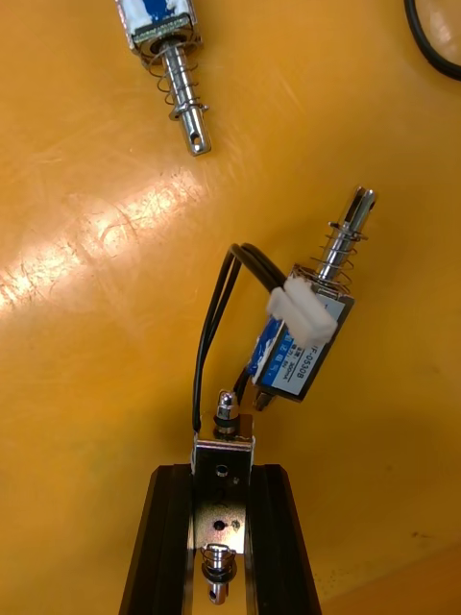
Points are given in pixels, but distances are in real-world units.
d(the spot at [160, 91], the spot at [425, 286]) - 3.4 inches.
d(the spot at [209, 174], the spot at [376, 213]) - 1.7 inches.
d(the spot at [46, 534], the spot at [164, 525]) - 2.6 inches.
